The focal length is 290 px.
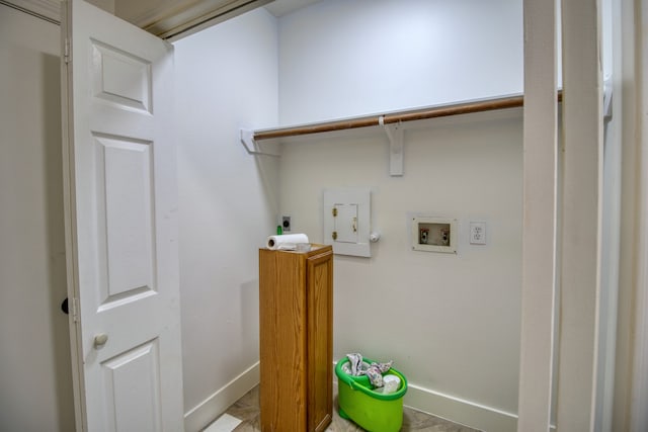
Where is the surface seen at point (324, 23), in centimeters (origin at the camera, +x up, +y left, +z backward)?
(143, 0, -212)

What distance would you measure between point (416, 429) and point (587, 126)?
74.9 inches

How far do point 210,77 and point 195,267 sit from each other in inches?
46.1

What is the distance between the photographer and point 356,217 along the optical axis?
2.02 m

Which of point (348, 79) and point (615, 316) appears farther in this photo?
point (348, 79)

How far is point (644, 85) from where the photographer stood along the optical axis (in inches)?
19.2

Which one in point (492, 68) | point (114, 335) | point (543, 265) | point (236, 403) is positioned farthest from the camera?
point (236, 403)

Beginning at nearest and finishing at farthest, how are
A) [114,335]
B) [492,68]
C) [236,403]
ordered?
1. [114,335]
2. [492,68]
3. [236,403]

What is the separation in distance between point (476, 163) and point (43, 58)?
81.6 inches

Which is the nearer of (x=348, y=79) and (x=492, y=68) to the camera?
(x=492, y=68)

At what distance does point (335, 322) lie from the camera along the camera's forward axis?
2162 millimetres

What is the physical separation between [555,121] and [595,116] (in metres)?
0.06

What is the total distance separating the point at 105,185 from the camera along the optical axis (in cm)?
101

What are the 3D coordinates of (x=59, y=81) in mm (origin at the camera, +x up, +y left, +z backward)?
(534, 1050, -1130)

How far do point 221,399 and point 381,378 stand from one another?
3.37 feet

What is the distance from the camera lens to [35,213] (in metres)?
1.09

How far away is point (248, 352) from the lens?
2.07m

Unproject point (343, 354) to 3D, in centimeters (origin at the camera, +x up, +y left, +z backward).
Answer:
(-104, -15, -214)

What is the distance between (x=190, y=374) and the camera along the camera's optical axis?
5.41ft

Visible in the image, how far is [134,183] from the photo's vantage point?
1.10 m

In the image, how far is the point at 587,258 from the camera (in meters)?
0.46

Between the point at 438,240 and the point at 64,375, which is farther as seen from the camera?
the point at 438,240

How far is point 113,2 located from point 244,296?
1747 mm
